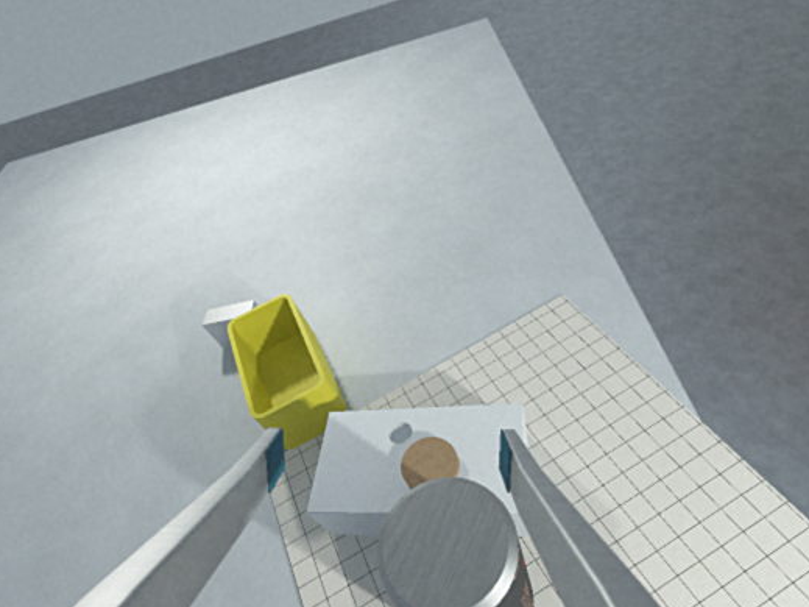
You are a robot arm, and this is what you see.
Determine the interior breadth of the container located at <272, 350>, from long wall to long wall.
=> 57 millimetres.
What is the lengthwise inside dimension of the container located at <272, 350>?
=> 118 millimetres.
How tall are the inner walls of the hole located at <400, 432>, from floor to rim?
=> 7 millimetres.
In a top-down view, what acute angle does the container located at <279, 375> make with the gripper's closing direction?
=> 65°.
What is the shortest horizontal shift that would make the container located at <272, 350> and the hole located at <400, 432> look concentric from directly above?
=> 145 millimetres.
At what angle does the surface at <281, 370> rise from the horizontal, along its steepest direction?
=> 0°.
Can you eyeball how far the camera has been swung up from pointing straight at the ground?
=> 46°.
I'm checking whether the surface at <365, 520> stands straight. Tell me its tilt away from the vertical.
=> 1°.
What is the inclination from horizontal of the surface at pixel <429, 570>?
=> 0°.
